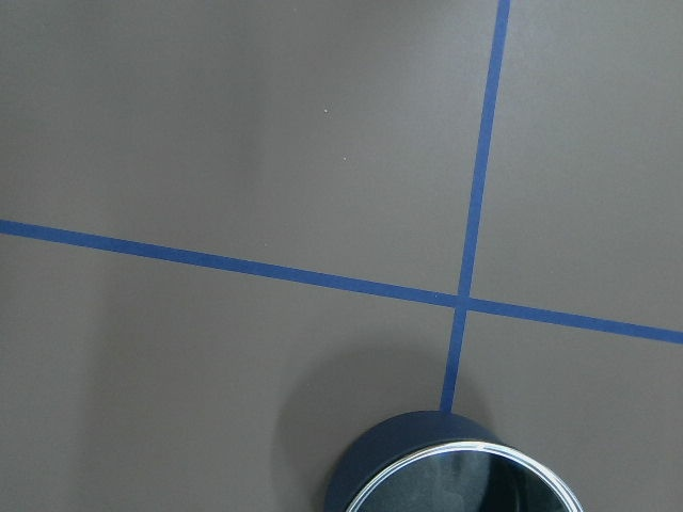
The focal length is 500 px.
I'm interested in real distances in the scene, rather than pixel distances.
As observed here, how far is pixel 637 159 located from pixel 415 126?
0.626ft

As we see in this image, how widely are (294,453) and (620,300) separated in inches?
11.60

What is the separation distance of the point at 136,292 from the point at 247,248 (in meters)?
0.090

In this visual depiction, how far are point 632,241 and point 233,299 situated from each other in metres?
0.331

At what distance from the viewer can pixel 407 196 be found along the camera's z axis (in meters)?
0.396

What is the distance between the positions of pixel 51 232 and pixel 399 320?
273 millimetres

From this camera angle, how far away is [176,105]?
1.244 ft

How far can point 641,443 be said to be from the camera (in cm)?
41.2

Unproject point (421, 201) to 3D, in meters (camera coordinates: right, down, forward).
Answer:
(0.064, -0.046, 0.397)

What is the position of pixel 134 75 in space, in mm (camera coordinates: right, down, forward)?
(-157, -139, 377)

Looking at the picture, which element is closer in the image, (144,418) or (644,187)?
(144,418)

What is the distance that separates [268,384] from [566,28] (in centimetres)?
37.8

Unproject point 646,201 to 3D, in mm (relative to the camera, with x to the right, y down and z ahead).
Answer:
(255, -48, 414)

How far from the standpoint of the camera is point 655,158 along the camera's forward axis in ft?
1.362

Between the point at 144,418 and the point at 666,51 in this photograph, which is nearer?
the point at 144,418

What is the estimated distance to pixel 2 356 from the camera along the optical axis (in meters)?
0.366

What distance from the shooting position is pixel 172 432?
0.377 meters

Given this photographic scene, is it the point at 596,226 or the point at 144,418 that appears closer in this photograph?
the point at 144,418

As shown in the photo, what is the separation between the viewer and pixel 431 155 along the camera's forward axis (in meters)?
0.398

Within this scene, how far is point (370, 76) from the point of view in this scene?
1.290 feet

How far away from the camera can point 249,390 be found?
38.3 cm
